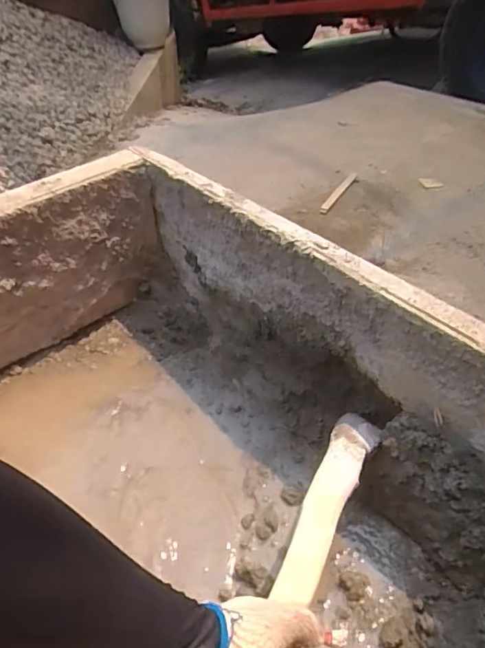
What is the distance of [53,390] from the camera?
3.304ft

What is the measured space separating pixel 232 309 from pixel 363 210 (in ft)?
2.479

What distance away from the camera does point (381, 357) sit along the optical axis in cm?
73.2

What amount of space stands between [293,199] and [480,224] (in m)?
0.550

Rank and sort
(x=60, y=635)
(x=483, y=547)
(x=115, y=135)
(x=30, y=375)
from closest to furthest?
(x=60, y=635) → (x=483, y=547) → (x=30, y=375) → (x=115, y=135)

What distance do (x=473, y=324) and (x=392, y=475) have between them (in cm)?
24.9

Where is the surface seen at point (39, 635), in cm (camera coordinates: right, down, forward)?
(-11.1, 17.0, 28.4)

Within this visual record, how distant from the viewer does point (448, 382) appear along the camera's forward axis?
0.654 m

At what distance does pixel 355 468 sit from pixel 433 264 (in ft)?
2.739

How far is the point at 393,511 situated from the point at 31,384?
70.1cm

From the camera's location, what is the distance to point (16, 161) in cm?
171.6

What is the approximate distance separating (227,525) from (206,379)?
29.7 cm

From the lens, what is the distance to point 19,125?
179.3cm

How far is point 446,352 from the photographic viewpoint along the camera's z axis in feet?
2.066

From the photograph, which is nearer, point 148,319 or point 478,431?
point 478,431

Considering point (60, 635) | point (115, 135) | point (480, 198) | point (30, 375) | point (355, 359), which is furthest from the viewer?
point (115, 135)

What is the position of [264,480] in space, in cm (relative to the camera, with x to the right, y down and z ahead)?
(3.5, 25.3, 84.0)

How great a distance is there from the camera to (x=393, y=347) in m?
0.703

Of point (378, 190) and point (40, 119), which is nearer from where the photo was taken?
point (378, 190)

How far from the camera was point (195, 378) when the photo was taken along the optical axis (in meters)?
1.007

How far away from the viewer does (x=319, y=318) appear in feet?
2.586

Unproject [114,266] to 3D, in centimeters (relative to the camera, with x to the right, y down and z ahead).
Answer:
(-25.8, -11.5, 104.2)

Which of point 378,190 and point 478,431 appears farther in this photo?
point 378,190
